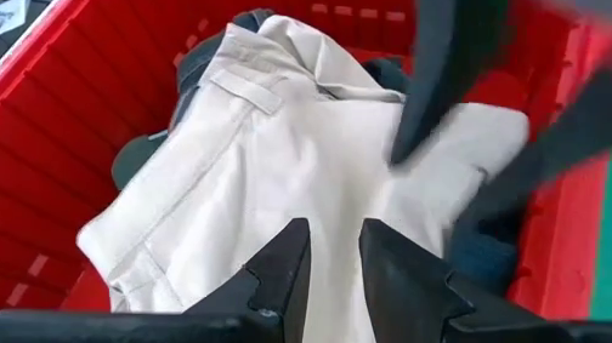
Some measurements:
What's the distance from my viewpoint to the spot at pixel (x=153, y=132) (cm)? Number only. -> 48.1
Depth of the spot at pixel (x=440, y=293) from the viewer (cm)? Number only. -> 6.5
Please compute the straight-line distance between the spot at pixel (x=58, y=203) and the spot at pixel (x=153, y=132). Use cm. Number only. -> 13.7
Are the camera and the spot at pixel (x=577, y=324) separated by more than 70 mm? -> No
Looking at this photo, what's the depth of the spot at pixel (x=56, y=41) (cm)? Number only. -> 34.5
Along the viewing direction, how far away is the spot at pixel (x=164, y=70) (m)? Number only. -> 0.473
